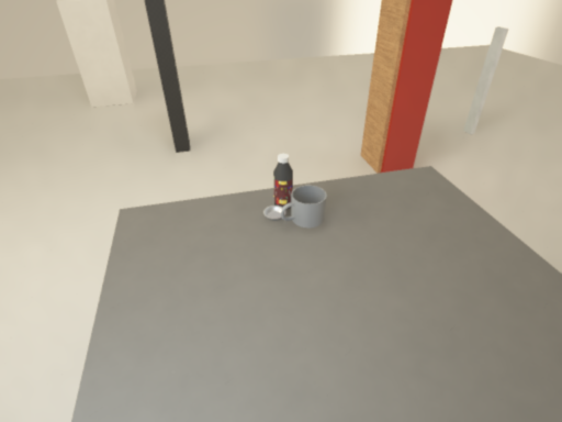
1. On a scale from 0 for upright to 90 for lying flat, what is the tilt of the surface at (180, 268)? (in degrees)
90
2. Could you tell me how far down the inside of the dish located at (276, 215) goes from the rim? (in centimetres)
1.3
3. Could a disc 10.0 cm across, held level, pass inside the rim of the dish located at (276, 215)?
No.
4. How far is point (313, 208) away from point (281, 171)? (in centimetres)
13.5
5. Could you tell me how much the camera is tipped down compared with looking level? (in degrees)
36
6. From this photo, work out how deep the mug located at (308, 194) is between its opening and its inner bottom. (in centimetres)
7.0
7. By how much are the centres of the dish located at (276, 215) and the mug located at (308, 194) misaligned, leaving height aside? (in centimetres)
9.4
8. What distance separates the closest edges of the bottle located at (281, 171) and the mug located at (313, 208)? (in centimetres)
2.1
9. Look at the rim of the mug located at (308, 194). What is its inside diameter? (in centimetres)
9.0
